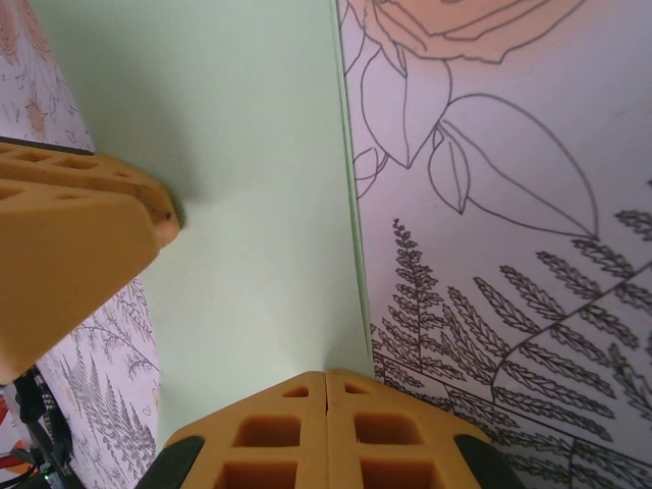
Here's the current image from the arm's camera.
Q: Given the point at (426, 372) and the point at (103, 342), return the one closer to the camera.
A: the point at (426, 372)
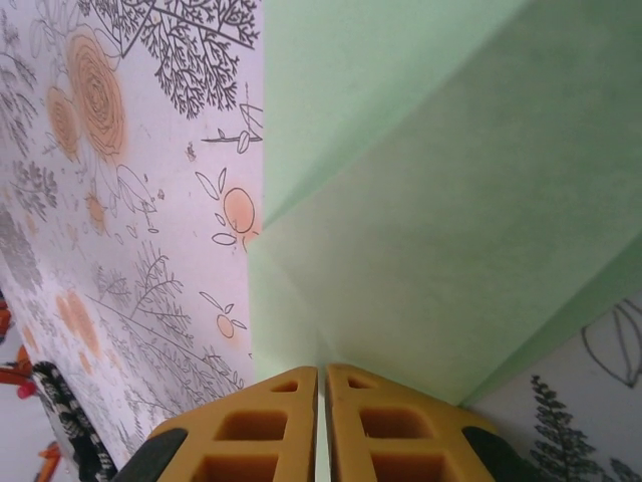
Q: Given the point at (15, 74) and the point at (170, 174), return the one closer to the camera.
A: the point at (170, 174)
